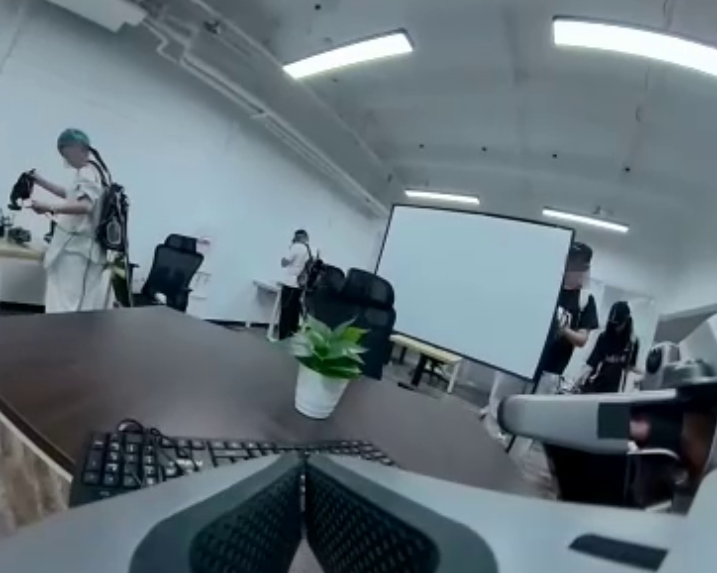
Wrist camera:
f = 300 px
The distance from the camera to point [185, 74] comes out to 2.69 m.
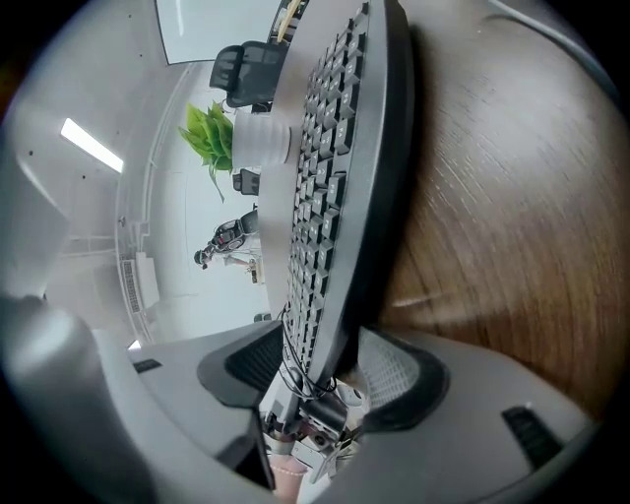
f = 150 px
The distance from the camera to point [231, 202] comes out to 2.75 m.
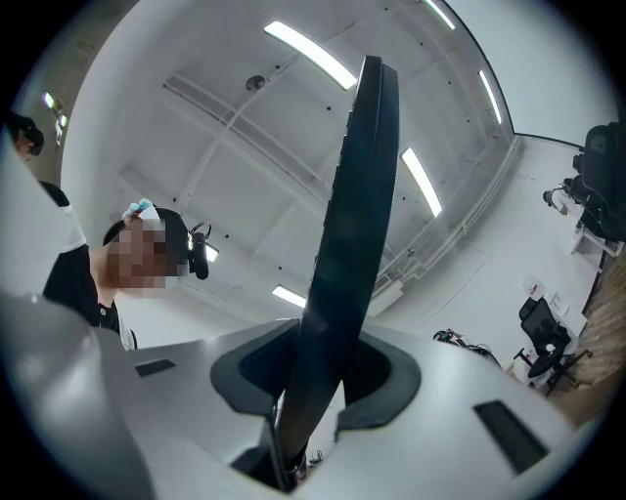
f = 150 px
The distance from the camera to point [277, 137] comes out to 1.81 m.
